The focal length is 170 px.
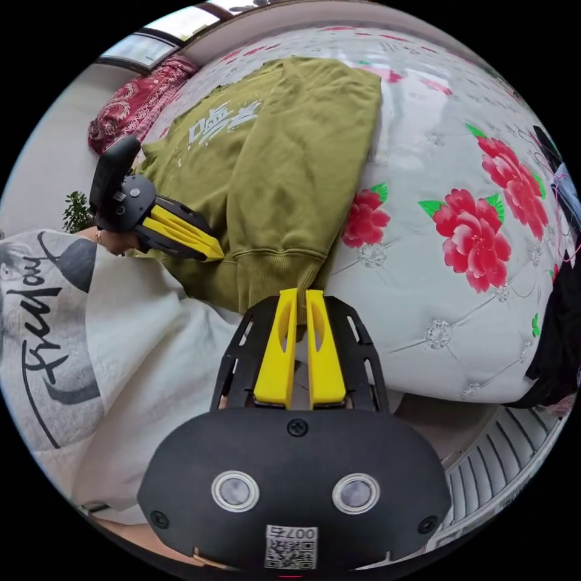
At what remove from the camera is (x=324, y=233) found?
13.5cm

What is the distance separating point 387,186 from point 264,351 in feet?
0.598

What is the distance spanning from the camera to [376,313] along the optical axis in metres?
0.141

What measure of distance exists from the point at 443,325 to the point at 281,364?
0.488ft

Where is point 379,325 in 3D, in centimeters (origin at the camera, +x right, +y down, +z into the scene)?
(7.9, 2.5, 13.9)

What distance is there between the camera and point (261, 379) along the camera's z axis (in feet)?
0.213

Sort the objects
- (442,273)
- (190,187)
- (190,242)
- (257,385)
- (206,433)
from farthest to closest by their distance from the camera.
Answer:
(190,187), (190,242), (442,273), (257,385), (206,433)

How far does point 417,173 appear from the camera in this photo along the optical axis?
0.117 m

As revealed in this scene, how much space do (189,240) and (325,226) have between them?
13.6 centimetres

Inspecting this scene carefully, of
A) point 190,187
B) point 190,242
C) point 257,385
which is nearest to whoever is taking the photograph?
point 257,385

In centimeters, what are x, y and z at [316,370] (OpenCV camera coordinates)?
(1.0, 3.1, 6.8)

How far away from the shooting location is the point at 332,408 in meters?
0.057

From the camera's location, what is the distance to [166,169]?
0.271 meters

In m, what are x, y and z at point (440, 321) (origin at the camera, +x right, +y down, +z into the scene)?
(0.134, 0.022, 0.116)

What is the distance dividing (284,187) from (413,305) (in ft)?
0.524

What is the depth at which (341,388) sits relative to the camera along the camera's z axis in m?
0.060

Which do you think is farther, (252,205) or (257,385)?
(252,205)

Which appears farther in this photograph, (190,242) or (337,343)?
(190,242)

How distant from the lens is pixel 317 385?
0.062 m

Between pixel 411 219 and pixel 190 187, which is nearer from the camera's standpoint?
pixel 411 219

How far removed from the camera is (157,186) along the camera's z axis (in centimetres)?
28.1

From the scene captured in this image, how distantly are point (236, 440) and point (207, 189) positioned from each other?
285 millimetres

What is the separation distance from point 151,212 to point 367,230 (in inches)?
8.60
